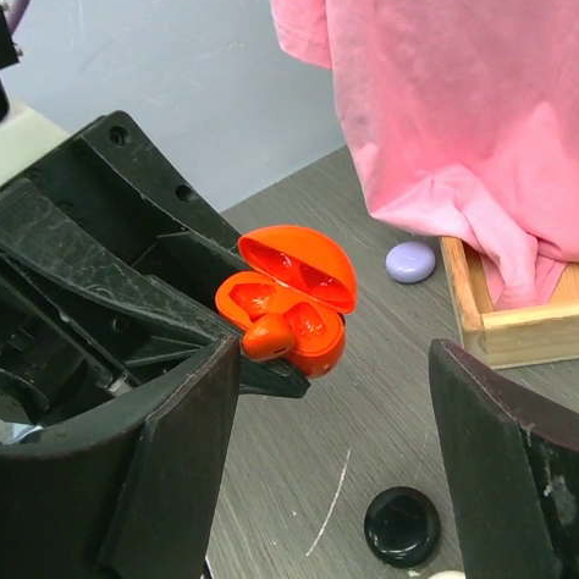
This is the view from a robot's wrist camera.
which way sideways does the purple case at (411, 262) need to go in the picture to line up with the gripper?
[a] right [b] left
b
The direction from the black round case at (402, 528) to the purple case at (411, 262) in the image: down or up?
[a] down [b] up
b
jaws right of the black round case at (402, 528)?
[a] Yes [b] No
b
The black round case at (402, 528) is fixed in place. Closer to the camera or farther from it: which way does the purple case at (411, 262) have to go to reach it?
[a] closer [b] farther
a
